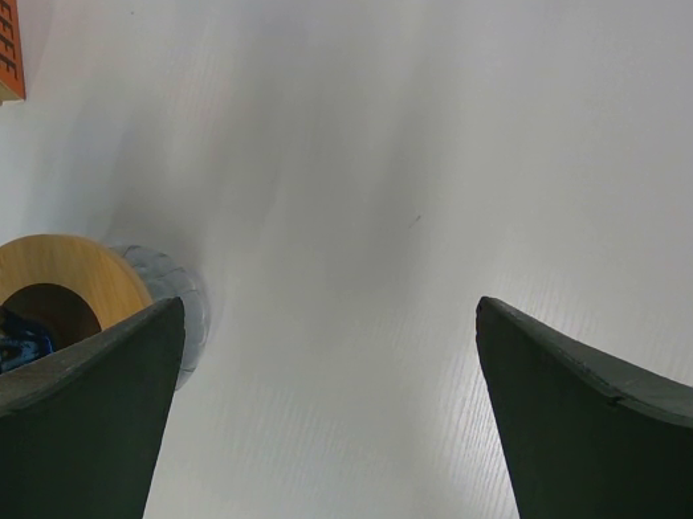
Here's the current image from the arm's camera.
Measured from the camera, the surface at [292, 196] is 0.356 m away.
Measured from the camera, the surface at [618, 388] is 0.083 m away.
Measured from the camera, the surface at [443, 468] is 0.336 m away.
